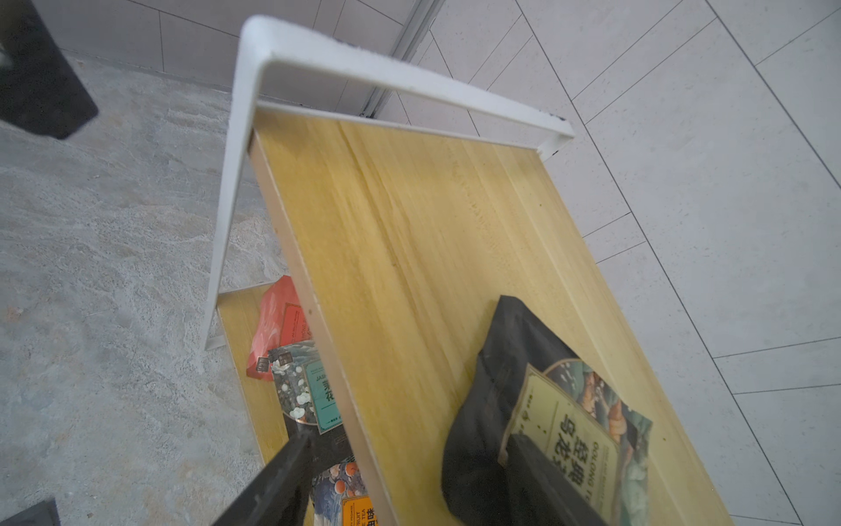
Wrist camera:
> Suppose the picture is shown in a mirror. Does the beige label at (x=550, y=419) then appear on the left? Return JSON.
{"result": "yes"}
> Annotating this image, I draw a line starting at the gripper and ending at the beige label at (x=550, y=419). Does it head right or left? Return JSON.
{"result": "right"}
